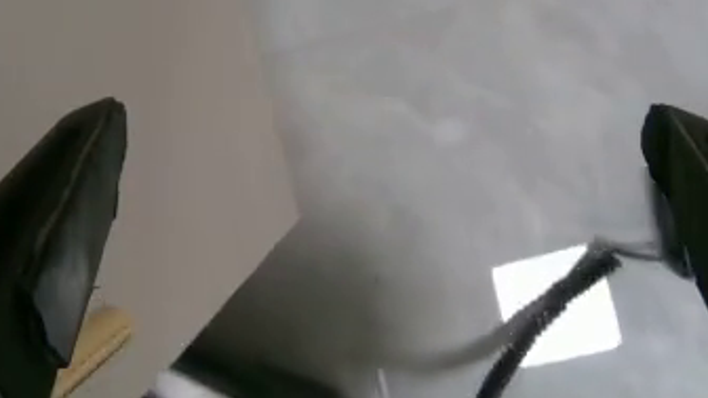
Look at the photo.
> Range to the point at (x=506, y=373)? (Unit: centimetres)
71.3 centimeters.
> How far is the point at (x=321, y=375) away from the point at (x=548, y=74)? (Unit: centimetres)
40.4 centimeters.
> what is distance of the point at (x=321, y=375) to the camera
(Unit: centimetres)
76.6 centimeters.
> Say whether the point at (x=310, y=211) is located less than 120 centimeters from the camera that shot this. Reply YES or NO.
YES.
